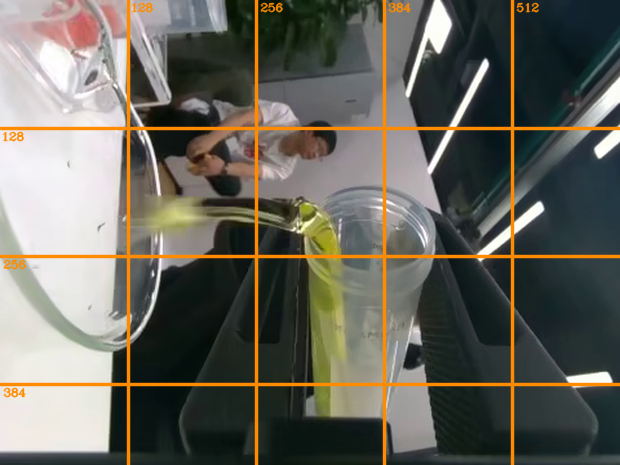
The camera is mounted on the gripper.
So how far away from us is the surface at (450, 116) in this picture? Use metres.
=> 4.98 metres
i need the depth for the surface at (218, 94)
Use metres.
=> 2.34 metres
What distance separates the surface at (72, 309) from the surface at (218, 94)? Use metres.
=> 2.24 metres
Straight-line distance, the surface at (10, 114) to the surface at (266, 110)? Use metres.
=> 2.15 metres
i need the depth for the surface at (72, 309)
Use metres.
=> 0.27 metres
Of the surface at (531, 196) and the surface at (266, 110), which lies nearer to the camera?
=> the surface at (266, 110)
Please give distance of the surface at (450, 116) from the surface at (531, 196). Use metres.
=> 1.39 metres
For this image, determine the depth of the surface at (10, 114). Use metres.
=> 0.24 metres
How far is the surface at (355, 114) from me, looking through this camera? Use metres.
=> 3.78 metres
